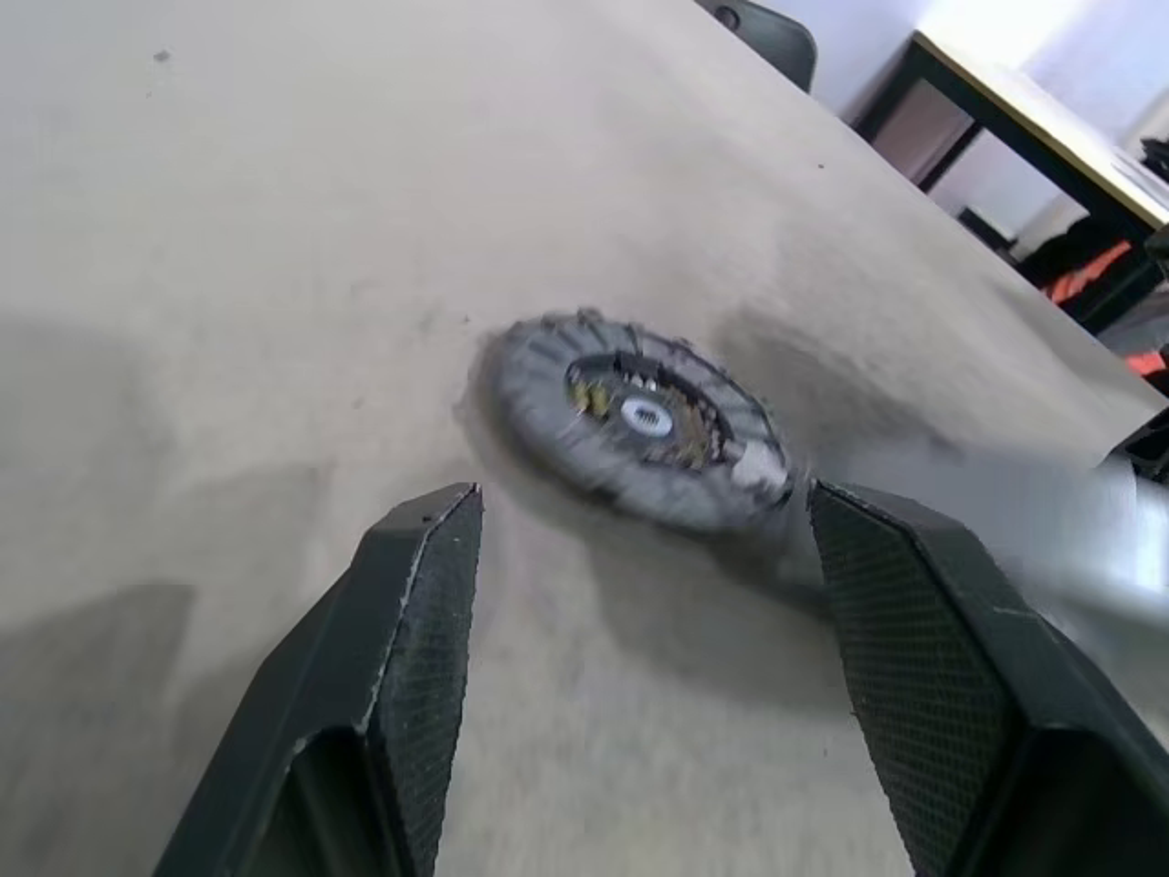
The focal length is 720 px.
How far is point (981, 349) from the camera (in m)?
0.382
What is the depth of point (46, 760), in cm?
9.3
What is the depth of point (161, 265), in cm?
15.8
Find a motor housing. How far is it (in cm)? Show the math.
Location: (642, 421)
Opposite edges: (497, 347), (789, 493)
Apparent size = sqrt((789 - 497)^2 + (493 - 347)^2) = 326 px
Actual size ≈ 8.6 cm
Depth = focal length * actual size / apparent size = 720 * 8.6 / 326 = 19.0 cm
